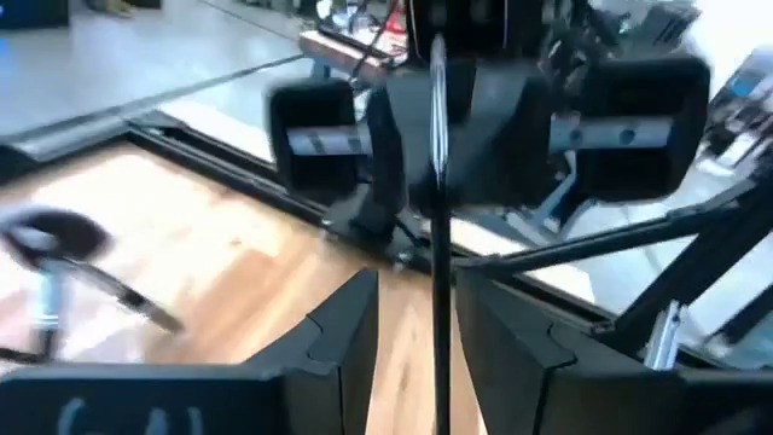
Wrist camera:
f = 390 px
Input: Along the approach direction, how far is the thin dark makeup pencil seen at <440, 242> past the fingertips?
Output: ~0.9 centimeters
